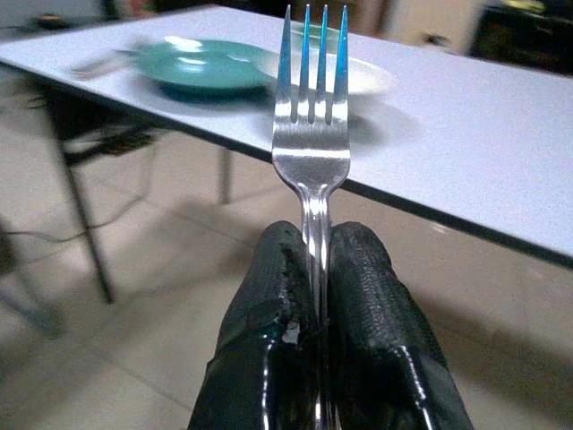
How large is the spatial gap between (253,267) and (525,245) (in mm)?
310

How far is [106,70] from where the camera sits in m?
0.513

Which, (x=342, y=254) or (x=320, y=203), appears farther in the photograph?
(x=320, y=203)

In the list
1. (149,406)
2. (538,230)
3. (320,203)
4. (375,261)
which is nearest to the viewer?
(375,261)

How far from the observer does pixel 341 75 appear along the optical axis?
0.129 m

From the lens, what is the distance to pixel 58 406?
0.798 m

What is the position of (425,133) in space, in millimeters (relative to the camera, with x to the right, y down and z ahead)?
(176, -97, 461)

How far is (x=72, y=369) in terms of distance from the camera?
0.834 meters

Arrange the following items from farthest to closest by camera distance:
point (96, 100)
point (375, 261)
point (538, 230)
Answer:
point (96, 100)
point (538, 230)
point (375, 261)

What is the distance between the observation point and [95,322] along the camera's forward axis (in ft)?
2.946

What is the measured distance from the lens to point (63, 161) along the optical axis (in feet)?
2.451

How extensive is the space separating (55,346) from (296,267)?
1011 mm

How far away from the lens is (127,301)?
94.1cm

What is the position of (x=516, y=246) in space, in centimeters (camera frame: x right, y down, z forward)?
(19.5, 3.1, 30.9)

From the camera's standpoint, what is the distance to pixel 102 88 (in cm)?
46.7

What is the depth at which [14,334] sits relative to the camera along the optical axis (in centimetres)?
87.3

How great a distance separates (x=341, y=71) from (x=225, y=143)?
0.285 meters

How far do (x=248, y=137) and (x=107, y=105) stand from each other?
0.200 metres

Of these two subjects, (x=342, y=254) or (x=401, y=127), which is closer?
(x=342, y=254)

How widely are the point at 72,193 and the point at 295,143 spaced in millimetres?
819

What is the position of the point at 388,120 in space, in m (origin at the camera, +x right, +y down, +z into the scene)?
(0.133, -0.118, 0.478)

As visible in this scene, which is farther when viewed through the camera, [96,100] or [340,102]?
[96,100]
